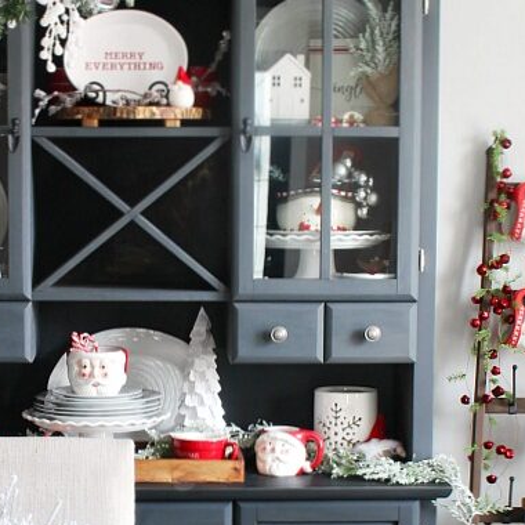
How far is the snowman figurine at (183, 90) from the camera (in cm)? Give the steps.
Edges: (181, 66), (181, 109)
Actual span ≈ 9.0 cm
Apparent span = 109 - 66 = 43 px
Focal length ≈ 1390 px
Distance from the camera = focal length * actual span / apparent span = 1390 * 9.0 / 43 = 290.9 cm
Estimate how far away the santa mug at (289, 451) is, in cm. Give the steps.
Edges: (254, 451), (325, 451)
Actual span ≈ 14.8 cm
Apparent span = 325 - 254 = 71 px
Distance from the camera = focal length * actual span / apparent span = 1390 * 14.8 / 71 = 289.7 cm
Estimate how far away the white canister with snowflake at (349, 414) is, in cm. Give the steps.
Edges: (345, 385), (345, 449)
Actual span ≈ 14.2 cm
Apparent span = 449 - 385 = 64 px
Distance from the camera = focal length * actual span / apparent span = 1390 * 14.2 / 64 = 308.4 cm
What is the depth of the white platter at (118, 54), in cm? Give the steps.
Edges: (64, 54), (188, 54)
Actual span ≈ 26.6 cm
Apparent span = 188 - 64 = 124 px
Distance from the camera = focal length * actual span / apparent span = 1390 * 26.6 / 124 = 298.2 cm
